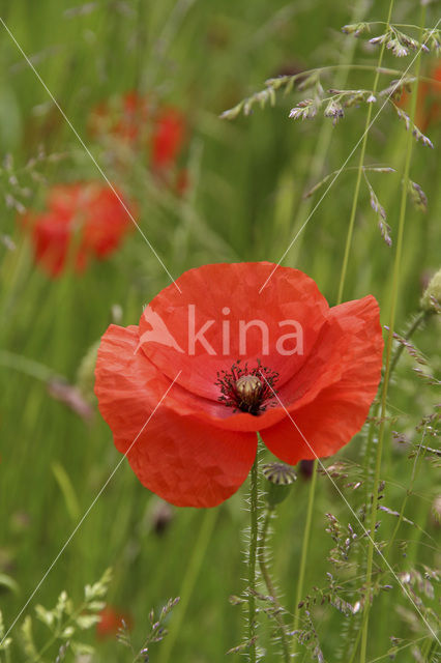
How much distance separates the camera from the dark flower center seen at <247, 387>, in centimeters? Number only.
30.8
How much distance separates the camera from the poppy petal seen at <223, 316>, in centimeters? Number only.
31.9
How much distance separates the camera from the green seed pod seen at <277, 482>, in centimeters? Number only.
31.5
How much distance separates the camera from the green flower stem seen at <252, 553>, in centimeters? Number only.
28.3
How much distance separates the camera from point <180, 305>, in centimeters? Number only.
31.3
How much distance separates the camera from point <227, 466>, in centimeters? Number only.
28.3
